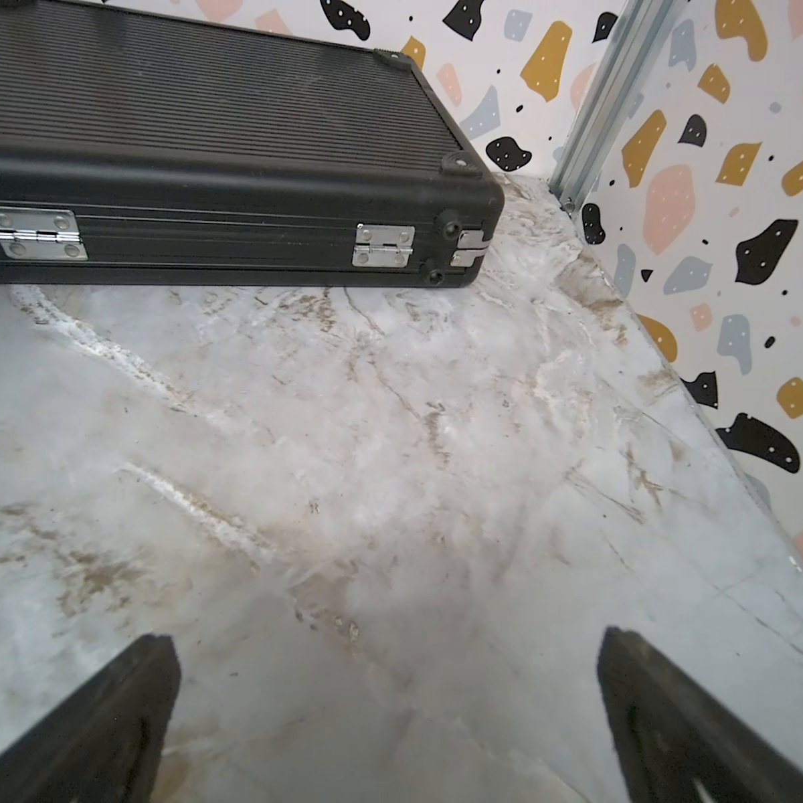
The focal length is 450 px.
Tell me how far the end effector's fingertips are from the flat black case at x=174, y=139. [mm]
229 millimeters
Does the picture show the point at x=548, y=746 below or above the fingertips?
below
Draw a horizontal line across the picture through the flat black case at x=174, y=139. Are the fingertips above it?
no
